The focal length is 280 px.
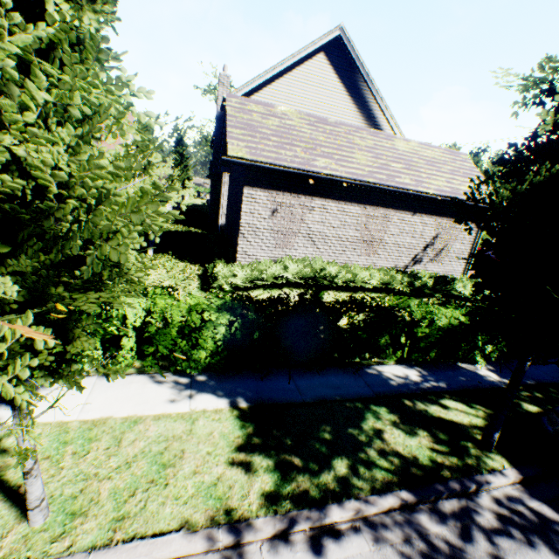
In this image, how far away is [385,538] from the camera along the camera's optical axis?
12.0 feet

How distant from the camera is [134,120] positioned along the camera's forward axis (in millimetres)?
26078

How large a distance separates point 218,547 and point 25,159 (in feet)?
14.1

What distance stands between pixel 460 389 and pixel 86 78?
8.78m

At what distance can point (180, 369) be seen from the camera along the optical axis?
5.98 m

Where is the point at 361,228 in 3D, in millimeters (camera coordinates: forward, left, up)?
(10312, -3013, 1885)

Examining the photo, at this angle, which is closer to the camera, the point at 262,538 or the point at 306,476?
the point at 262,538

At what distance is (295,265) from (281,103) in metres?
10.8

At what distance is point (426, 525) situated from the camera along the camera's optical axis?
3.88 m

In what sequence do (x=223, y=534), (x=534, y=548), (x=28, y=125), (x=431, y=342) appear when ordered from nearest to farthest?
(x=28, y=125)
(x=223, y=534)
(x=534, y=548)
(x=431, y=342)

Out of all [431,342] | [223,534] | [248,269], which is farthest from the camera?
[248,269]

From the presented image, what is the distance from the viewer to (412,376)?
286 inches

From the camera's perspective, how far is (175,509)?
3.51 metres

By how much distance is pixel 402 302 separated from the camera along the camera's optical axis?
8047 mm

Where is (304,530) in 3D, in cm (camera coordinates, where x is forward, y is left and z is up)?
(361, -32, -324)

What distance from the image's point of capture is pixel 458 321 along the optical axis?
772 centimetres

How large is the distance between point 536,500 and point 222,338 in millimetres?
5979

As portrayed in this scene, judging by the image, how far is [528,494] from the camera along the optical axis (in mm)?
4574

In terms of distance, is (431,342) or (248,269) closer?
(431,342)

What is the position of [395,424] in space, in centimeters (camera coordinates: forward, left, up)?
(548, -227, -285)

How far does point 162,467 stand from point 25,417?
1.99 meters

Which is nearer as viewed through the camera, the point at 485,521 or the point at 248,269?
the point at 485,521

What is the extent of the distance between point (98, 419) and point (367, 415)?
4.88 m
